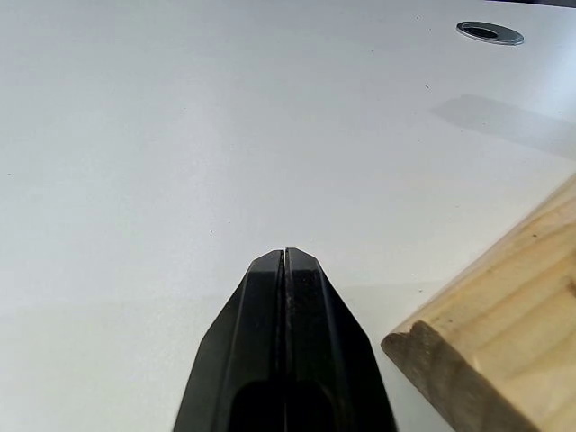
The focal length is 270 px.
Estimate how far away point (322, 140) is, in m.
0.158
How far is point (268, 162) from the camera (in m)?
0.146
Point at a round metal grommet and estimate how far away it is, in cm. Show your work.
Location: (484, 31)
Edge pixels: (456, 26), (523, 39)
Apparent size = √((523 - 456)² + (39 - 26)²) = 68 px
Physical size ≈ 6.4 cm
Depth = focal length × physical size / apparent size = 270 × 6.4 / 68 = 25.4 cm
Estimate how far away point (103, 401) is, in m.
0.081
